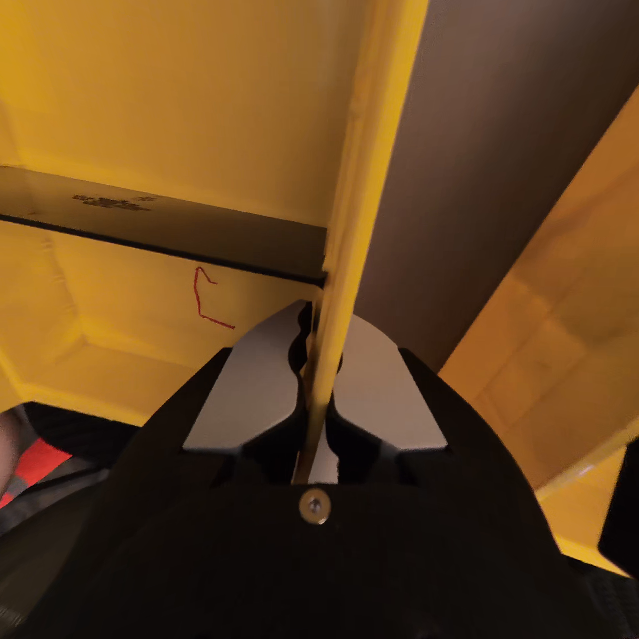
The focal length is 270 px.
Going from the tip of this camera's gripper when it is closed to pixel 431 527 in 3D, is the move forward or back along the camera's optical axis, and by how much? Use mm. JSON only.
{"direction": "back", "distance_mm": 98}

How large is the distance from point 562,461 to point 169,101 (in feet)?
0.69

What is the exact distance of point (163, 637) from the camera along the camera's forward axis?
0.121 ft

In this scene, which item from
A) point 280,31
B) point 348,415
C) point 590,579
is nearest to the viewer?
point 348,415

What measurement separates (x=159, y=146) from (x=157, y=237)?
0.08 meters

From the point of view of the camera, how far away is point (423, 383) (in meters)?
0.08

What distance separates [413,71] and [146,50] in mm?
121

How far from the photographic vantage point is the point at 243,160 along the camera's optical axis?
0.457 ft

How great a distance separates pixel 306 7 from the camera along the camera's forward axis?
0.11 meters

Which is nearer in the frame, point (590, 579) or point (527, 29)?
point (527, 29)

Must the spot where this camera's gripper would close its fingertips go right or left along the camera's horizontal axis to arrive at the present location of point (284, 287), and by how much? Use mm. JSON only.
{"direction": "left", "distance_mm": 21}

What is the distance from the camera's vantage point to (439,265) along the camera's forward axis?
0.15 metres

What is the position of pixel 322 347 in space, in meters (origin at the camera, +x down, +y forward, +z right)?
(0.008, 0.075, 0.001)

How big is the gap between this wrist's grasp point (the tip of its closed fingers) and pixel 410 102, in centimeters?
10.2

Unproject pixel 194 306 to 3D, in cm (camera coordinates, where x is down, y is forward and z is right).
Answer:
(-1.0, 18.9, -8.8)

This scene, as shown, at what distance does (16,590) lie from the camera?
0.27m

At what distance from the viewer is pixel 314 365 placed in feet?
0.30

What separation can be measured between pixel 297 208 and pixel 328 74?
57 mm

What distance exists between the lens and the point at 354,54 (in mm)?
114

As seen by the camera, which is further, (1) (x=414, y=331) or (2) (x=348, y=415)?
(1) (x=414, y=331)

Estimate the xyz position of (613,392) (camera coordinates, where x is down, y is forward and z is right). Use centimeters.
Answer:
(1.8, 6.8, 7.4)

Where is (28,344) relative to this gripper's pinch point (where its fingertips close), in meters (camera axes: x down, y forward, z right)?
(0.023, 0.032, -0.190)

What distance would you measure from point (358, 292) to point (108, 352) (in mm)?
201

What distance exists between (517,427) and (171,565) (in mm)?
106

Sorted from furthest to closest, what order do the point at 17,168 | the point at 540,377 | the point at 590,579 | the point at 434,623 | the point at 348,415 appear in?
the point at 590,579
the point at 17,168
the point at 540,377
the point at 348,415
the point at 434,623

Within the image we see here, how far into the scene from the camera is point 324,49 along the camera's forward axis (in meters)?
0.12
